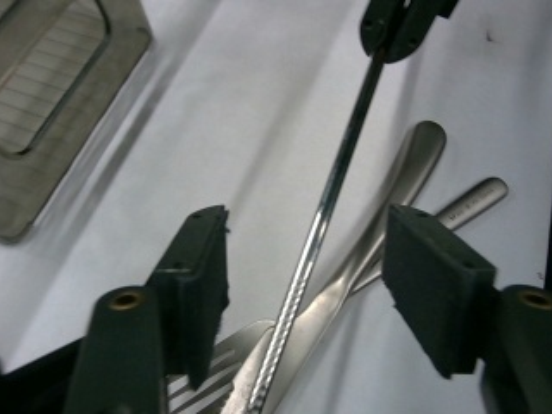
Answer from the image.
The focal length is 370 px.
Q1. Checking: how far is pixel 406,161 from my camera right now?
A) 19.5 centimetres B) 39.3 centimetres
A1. A

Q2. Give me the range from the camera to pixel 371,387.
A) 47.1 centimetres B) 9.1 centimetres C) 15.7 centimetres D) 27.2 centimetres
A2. C

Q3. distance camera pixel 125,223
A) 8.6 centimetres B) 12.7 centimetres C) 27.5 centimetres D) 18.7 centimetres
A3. D

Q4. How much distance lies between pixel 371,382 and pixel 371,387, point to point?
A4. 0.2 centimetres

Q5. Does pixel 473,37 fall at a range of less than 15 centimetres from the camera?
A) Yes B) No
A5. B

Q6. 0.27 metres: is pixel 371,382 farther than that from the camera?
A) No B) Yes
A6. A

